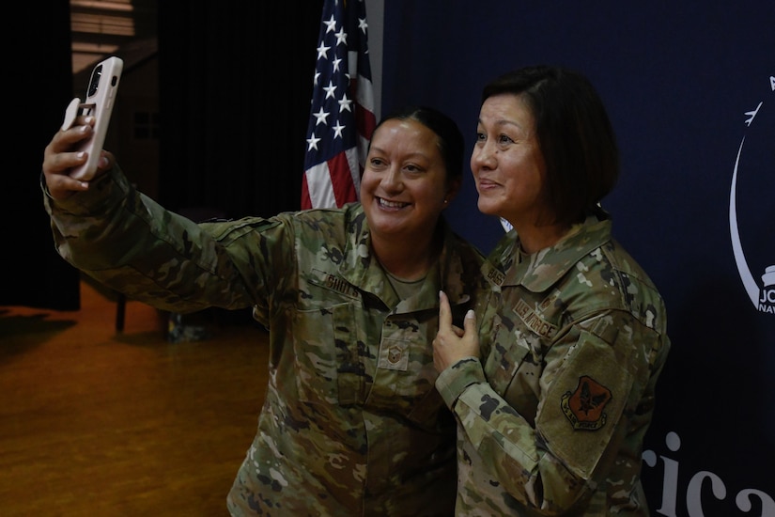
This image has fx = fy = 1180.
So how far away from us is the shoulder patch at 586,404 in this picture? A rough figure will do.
about 5 feet

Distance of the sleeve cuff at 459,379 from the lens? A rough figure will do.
about 6 feet

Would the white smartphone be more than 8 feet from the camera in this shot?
no

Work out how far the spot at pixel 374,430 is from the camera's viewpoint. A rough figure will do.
about 7 feet

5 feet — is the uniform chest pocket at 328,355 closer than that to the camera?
no

